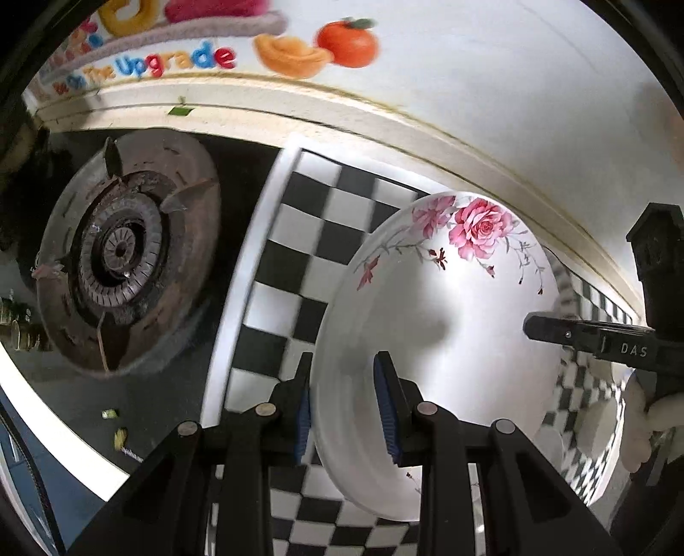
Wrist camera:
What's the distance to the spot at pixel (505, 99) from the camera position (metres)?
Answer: 0.182 m
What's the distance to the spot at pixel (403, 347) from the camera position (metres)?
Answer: 0.127 m
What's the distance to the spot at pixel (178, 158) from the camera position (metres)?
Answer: 0.184 m
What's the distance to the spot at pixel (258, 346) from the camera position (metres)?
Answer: 0.198 m
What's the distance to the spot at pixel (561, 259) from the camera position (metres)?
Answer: 0.295 m
